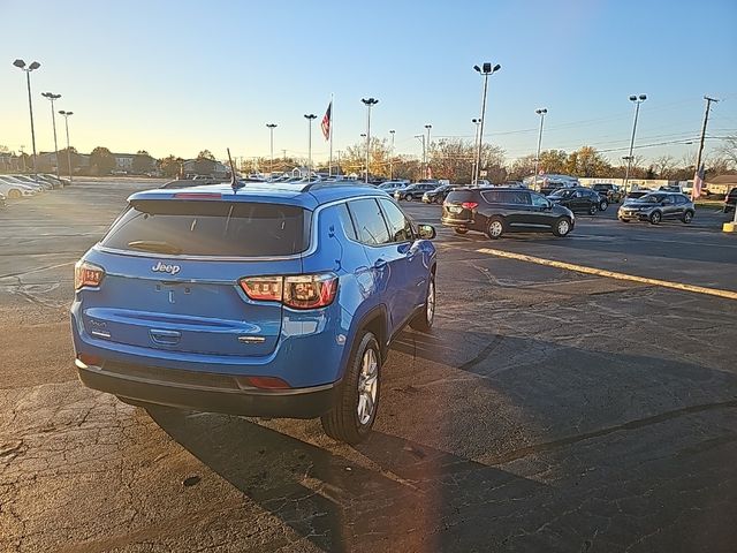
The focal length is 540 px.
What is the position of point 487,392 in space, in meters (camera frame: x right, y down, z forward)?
(1.06, 1.03, 4.81)

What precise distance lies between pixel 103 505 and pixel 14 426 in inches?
55.7

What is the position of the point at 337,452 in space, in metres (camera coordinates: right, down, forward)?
(-0.21, 1.19, 3.69)

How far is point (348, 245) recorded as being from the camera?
369cm

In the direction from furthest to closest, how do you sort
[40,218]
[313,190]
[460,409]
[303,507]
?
[40,218]
[460,409]
[313,190]
[303,507]

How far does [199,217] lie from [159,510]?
5.69 feet

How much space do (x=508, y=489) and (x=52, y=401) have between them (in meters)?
3.58

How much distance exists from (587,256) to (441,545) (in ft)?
44.0

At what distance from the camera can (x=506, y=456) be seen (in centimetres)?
368

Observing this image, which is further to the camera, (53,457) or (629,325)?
(629,325)

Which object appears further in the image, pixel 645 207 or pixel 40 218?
pixel 645 207

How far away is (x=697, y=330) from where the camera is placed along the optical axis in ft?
23.4

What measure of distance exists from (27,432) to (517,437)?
3522 millimetres

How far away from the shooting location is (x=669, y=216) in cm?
2853

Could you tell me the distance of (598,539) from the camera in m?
2.84

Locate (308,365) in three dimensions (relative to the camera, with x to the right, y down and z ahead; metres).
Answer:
(-0.35, 0.52, 3.18)

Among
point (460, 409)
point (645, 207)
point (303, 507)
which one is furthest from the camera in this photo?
point (645, 207)

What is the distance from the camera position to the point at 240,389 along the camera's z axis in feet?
10.3

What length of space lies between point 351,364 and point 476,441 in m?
1.12

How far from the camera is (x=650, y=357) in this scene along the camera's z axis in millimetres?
5938

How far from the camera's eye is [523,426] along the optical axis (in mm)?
4152

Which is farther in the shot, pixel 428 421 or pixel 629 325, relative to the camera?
pixel 629 325

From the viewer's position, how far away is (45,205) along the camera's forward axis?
3092cm
